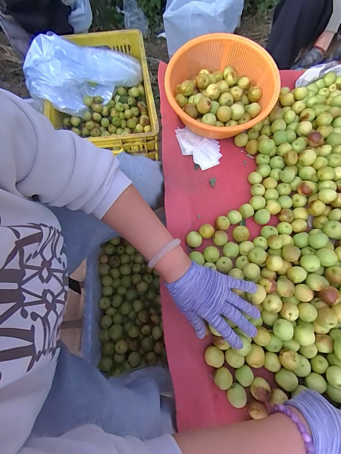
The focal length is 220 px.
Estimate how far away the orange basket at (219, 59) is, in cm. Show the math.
Edges: (164, 85), (280, 85)
Actual size ≈ 30.0 cm
Apparent size = 280 - 164 = 116 px
Depth = focal length · actual size / apparent size = 220 · 30.0 / 116 = 56.9 cm
